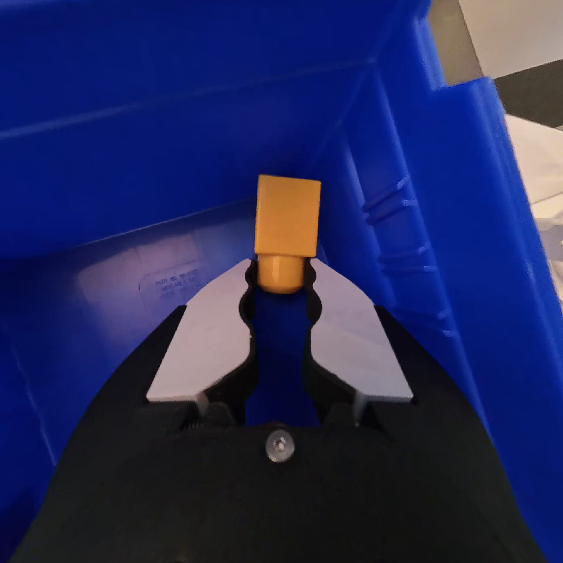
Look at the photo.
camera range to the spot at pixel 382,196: 3.5 inches
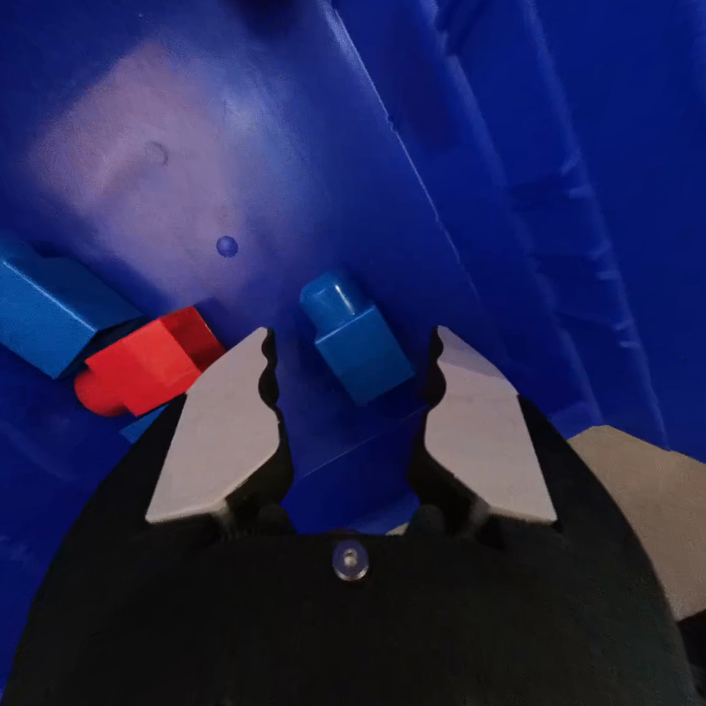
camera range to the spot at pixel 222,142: 5.0 inches
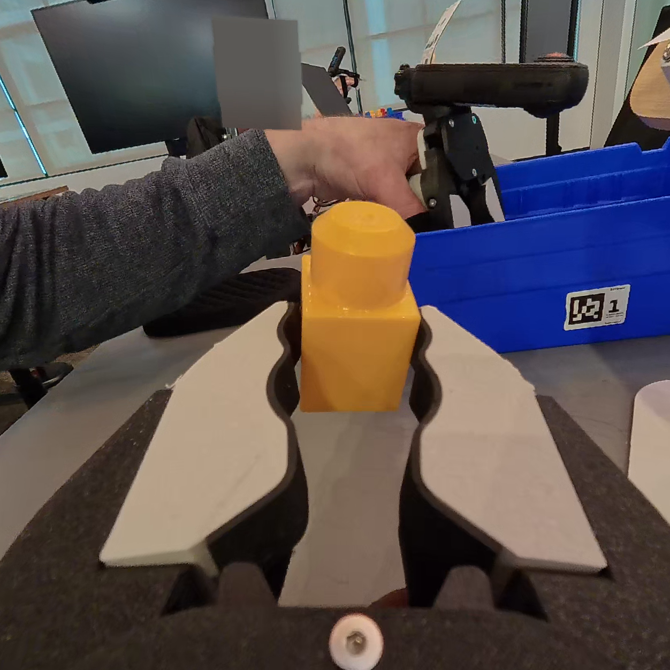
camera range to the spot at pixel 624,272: 10.8 inches
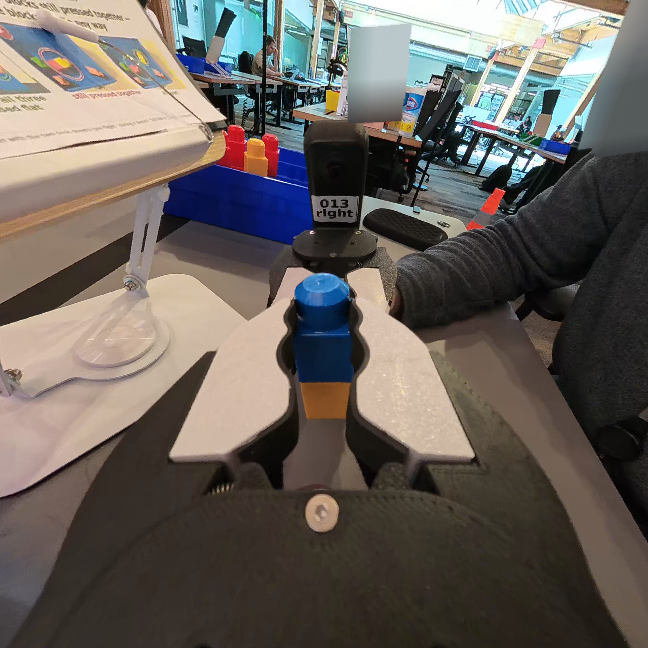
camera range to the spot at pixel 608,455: 11.0 inches
